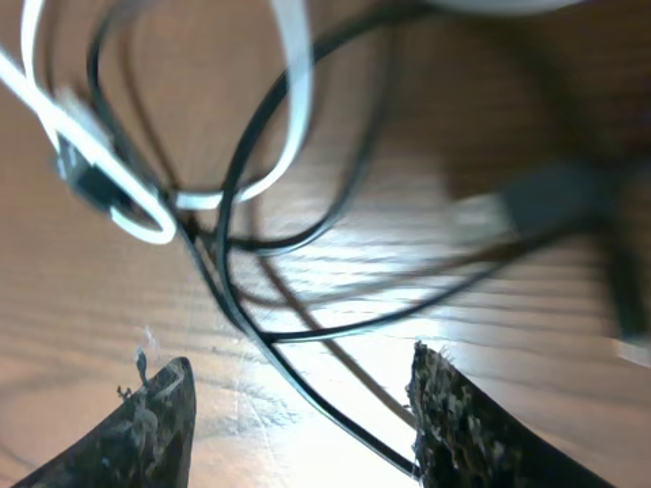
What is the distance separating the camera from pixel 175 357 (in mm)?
173

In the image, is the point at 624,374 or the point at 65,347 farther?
the point at 65,347

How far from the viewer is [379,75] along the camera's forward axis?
126mm

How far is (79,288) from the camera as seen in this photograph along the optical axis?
17.8cm

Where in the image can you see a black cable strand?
(301,384)

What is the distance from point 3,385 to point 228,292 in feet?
0.487

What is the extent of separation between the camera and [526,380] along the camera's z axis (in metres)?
0.142

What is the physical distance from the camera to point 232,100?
13.9cm

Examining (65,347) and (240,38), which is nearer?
(240,38)

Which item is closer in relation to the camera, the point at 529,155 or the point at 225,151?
the point at 529,155

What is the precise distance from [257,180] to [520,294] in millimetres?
88

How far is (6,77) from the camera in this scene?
157 millimetres

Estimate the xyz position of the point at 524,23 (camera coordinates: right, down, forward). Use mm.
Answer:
(50, -56, 115)

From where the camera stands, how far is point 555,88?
0.117 m

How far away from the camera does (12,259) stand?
0.183 metres

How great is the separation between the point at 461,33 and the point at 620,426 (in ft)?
0.407

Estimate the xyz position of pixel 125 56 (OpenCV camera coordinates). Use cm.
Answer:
(-6.8, -6.4, 14.3)

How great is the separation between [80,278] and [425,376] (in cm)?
15.0
